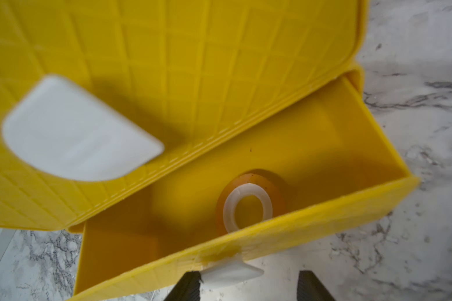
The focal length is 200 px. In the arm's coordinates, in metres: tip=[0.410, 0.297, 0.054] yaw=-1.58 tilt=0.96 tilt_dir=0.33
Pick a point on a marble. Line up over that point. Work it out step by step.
Marble: pixel (421, 272)
Going straight down, the gripper lands at: (273, 279)
Gap right in the image ≈ 0.081 m
Gap up in the image ≈ 0.006 m
Image right, in the arm's axes = (cos(yaw), sin(yaw)) = (cos(-1.58), sin(-1.58)) = (-0.009, -1.000)
Image up, in the arm's axes = (-sin(yaw), cos(yaw)) = (1.000, -0.009)
Move = gap right · image right + gap up · image up = 0.081 · (-0.009, -1.000) + 0.006 · (1.000, -0.009) = (0.005, -0.081) m
Target = tip + move = (0.410, 0.297) + (0.005, -0.081) = (0.415, 0.216) m
Distance to move = √(0.005² + (-0.081)²) = 0.081 m
Already lined up (within 0.02 m)? 0.081 ≥ 0.02, so no
